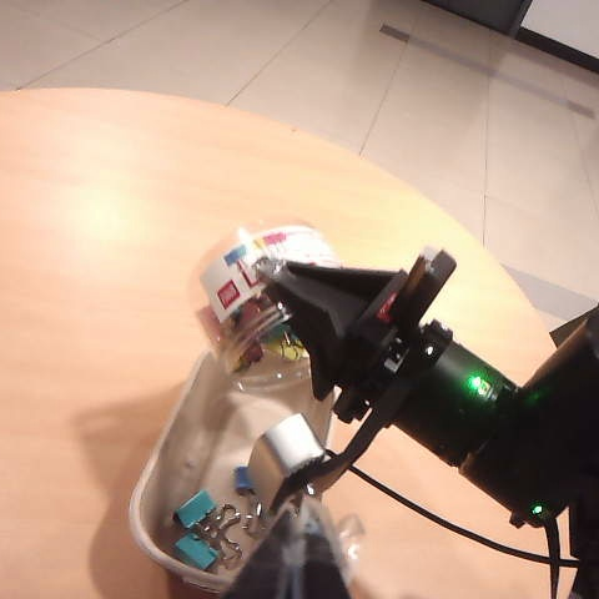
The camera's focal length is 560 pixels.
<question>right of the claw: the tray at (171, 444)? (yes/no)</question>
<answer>no</answer>
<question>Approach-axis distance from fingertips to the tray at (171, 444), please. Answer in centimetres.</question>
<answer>23.0 centimetres</answer>
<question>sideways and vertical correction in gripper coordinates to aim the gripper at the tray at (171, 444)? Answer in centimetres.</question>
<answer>left 11.6 centimetres; down 19.8 centimetres</answer>
